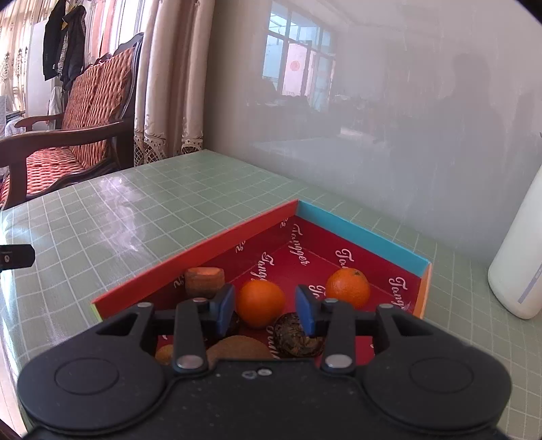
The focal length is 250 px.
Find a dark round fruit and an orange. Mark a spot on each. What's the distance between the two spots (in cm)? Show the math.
Dark round fruit: pixel (295, 335), depth: about 16.6 cm
Orange: pixel (260, 303), depth: about 18.1 cm
Difference in the image plane: about 3.2 cm
Depth difference = 18.1 - 16.6 = 1.5 cm
Distance = sqrt(difference in the image plane^2 + depth difference^2) = sqrt(3.2^2 + 1.5^2) = 3.5 cm
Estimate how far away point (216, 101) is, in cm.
60.4
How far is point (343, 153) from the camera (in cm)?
44.9
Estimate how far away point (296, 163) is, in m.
0.521
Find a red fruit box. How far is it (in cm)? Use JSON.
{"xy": [203, 250], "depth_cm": 19.3}
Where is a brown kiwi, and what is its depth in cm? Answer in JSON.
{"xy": [237, 345], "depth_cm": 13.3}
